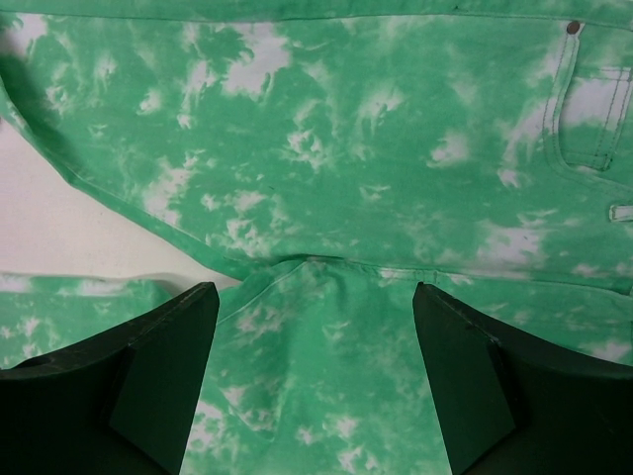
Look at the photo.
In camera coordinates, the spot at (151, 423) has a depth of 9.6 centimetres.
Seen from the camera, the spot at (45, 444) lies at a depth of 6.0 centimetres.
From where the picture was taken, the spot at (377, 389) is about 28.3 centimetres away.
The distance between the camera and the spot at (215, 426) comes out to 34.3 centimetres.
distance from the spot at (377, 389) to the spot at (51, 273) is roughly 34.7 centimetres
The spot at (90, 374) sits 6.9 centimetres from the camera.
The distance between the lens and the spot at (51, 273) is 40.1 centimetres.
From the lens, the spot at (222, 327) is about 27.7 centimetres away.
